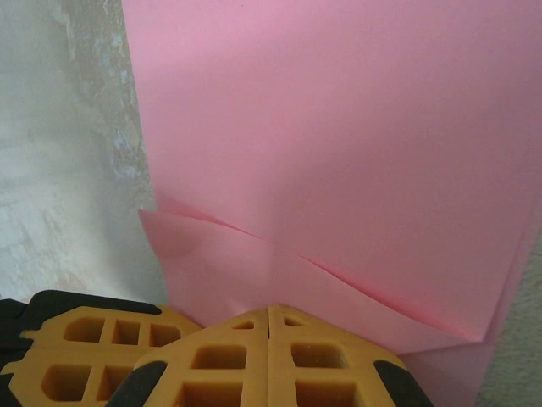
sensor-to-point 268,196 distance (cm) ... 8.0
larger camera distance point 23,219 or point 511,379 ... point 23,219
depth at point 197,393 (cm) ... 6.0
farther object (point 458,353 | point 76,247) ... point 76,247
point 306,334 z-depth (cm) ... 7.4
